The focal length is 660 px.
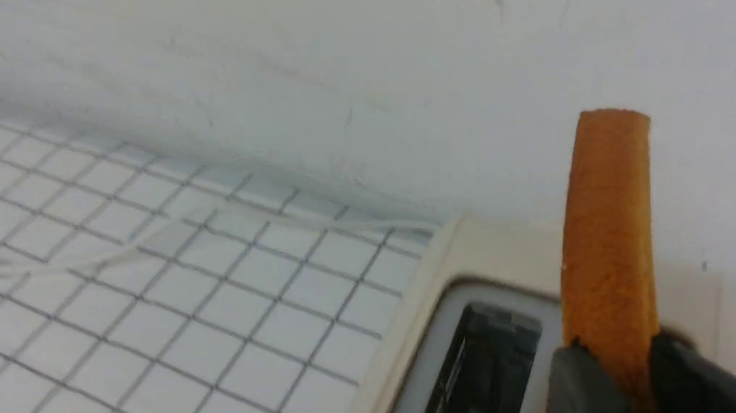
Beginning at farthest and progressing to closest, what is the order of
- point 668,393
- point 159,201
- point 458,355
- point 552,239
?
point 159,201 > point 552,239 > point 458,355 > point 668,393

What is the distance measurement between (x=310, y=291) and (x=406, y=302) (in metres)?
0.242

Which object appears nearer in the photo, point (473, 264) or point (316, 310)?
point (473, 264)

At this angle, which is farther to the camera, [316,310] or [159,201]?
[159,201]

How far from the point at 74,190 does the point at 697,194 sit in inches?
20.60

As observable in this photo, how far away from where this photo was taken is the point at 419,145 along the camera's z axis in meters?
0.481

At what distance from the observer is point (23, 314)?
19.97 inches

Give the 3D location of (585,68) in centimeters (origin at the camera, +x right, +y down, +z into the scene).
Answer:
(12.7, -8.1, 39.2)

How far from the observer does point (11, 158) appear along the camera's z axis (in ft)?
2.189

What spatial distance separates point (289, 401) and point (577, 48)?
282mm

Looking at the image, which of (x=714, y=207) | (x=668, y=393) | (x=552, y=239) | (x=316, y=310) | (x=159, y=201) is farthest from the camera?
(x=159, y=201)

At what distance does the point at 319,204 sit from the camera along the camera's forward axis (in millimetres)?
567

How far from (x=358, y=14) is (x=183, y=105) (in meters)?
0.207

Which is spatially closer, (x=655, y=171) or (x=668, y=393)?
(x=668, y=393)

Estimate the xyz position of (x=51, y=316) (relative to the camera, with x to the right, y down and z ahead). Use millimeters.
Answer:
(-243, 85, 502)

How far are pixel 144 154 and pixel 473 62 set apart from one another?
14.68 inches

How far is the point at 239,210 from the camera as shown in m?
0.571

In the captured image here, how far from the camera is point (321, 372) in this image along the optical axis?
440 mm

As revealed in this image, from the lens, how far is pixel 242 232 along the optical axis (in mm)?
557

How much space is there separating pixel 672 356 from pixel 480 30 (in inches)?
13.05

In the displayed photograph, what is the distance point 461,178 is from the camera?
0.484 m

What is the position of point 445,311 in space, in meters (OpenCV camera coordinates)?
(0.031, 0.042, 0.264)

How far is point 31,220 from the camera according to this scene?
1.934ft
